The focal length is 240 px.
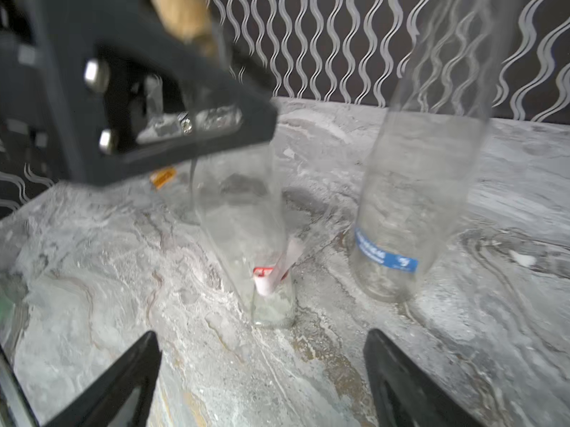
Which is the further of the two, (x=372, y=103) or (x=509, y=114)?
(x=372, y=103)

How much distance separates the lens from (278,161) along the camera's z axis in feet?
1.559

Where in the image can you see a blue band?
(384,257)

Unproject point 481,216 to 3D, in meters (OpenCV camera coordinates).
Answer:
(0.260, 0.003, 0.344)

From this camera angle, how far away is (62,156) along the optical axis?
78mm

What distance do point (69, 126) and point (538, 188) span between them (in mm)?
516

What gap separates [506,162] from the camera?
407 mm

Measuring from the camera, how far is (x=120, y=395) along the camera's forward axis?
0.221 feet

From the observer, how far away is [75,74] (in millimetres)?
67

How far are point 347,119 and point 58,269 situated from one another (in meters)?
0.603

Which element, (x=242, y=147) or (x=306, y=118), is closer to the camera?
(x=242, y=147)

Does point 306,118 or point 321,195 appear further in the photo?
point 306,118

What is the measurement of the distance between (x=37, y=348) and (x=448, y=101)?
1.536 ft

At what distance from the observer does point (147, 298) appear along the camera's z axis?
0.997 feet

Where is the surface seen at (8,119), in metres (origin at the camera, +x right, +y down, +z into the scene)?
(-0.097, -0.031, 0.074)

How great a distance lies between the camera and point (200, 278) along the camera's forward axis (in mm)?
318

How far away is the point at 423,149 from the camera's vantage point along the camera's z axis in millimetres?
156

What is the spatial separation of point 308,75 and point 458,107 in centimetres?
58.6
